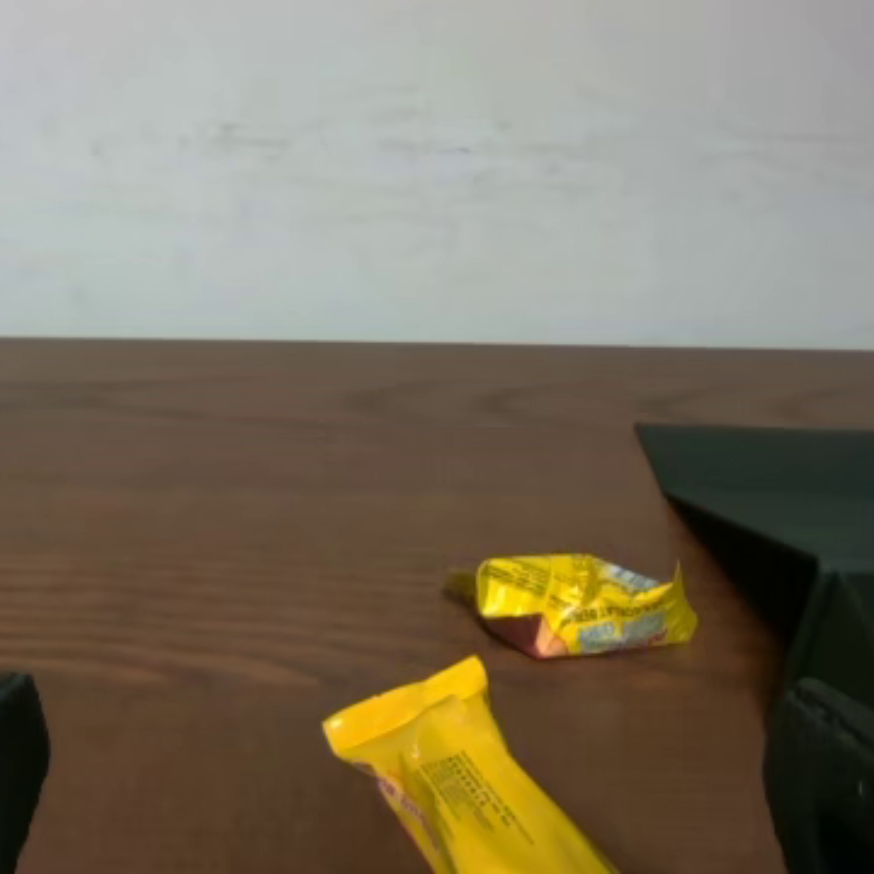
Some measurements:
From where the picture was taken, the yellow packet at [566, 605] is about 33.1 centimetres away.
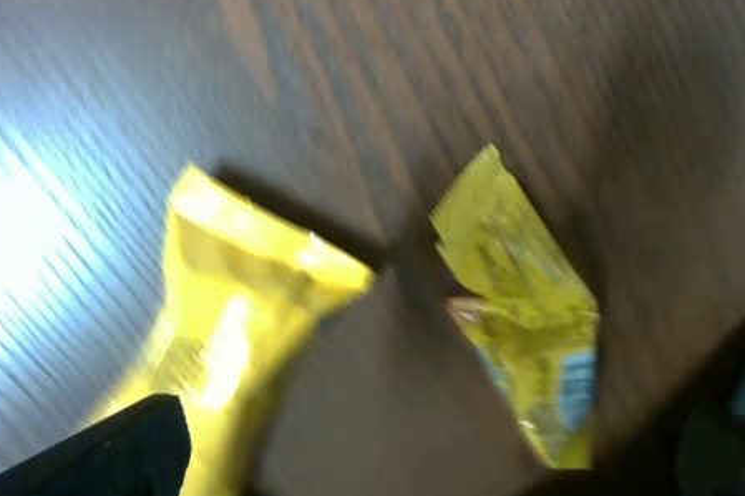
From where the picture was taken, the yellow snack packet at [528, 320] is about 18.6 centimetres away.
